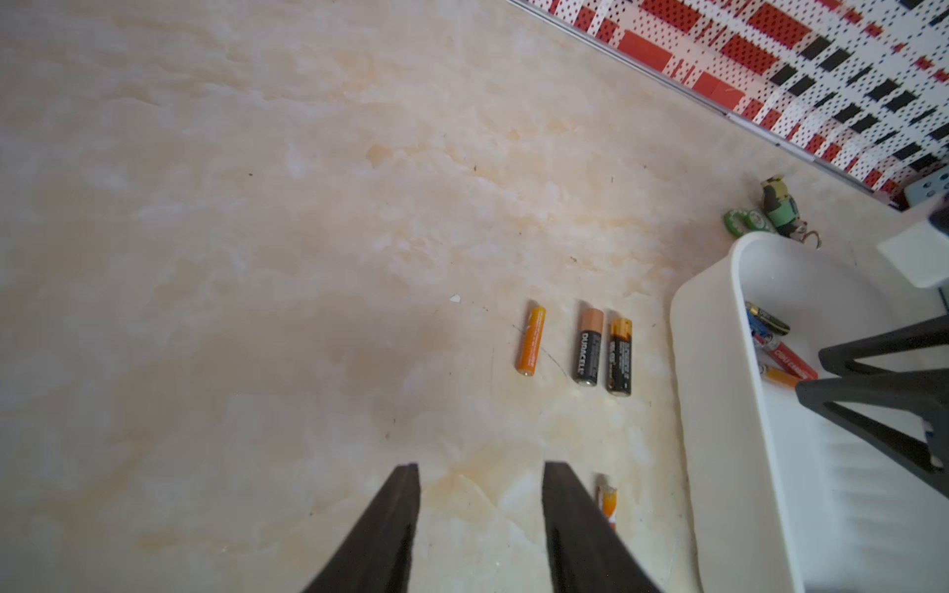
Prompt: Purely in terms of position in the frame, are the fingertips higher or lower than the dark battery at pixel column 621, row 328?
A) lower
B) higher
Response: A)

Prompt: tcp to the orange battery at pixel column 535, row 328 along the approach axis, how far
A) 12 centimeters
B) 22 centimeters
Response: A)

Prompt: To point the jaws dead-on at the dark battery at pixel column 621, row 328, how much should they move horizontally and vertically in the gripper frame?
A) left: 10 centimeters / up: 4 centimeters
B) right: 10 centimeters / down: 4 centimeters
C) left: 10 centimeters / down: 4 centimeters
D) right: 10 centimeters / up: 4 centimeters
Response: B)

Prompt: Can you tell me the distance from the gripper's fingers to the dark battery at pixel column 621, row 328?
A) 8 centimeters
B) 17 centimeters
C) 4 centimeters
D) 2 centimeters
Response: B)

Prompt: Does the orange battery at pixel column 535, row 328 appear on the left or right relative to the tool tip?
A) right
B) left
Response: A)

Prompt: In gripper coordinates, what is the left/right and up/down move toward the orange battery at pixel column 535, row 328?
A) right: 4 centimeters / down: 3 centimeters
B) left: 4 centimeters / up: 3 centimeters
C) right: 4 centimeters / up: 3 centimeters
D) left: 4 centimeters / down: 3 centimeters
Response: A)

